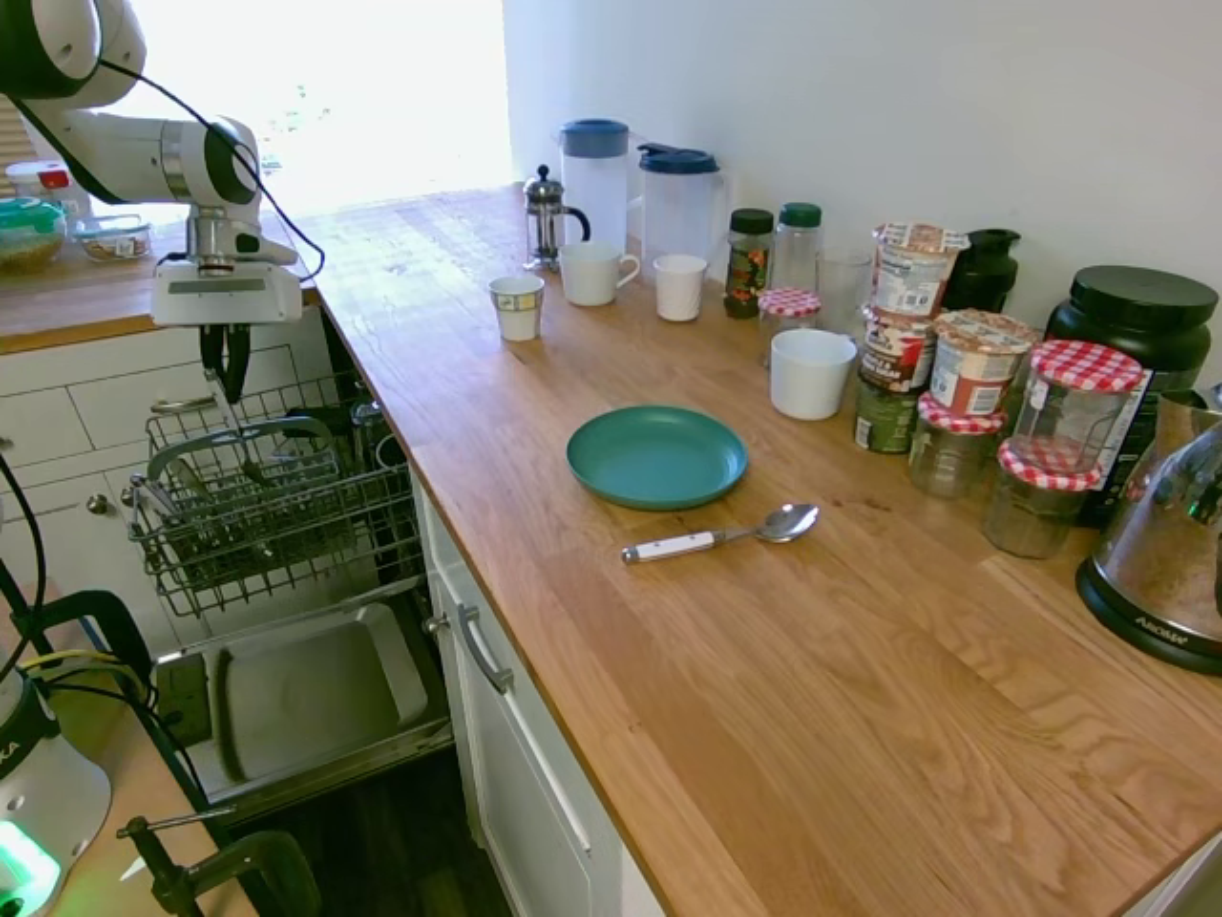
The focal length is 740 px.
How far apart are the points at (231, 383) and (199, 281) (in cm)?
13.5
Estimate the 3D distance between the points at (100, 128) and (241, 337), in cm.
26.1
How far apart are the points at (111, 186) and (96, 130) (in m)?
0.057
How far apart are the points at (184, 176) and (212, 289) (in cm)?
15.4
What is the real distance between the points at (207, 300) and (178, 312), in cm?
4.5
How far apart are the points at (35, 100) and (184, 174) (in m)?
0.163
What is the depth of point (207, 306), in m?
0.941
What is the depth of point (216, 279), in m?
0.940
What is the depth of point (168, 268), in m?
0.954
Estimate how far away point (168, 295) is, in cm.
95.4
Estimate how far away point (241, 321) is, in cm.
93.5
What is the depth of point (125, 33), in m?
0.622
